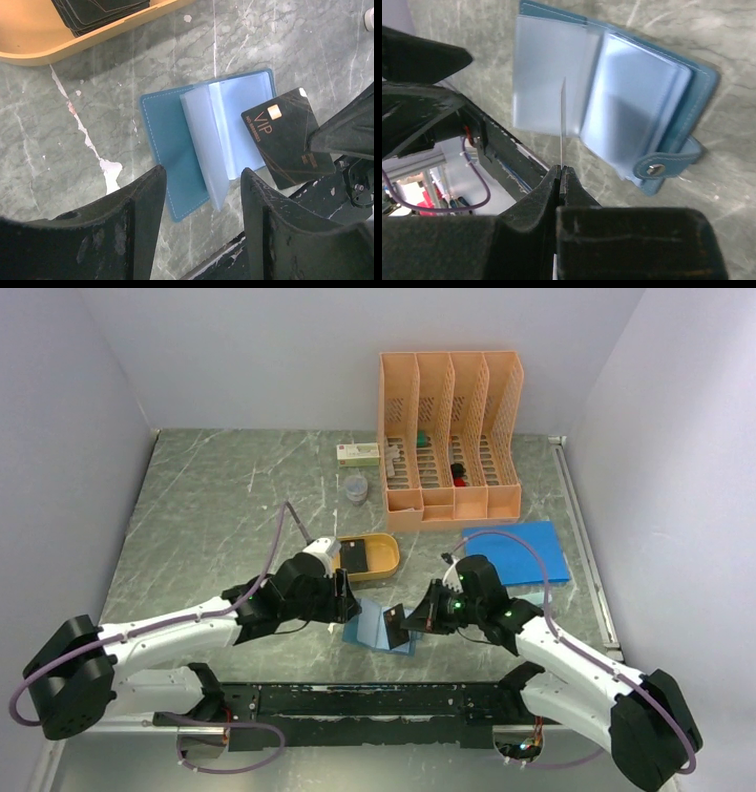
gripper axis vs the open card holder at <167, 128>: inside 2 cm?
No.

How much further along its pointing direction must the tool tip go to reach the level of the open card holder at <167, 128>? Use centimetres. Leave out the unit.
6.5

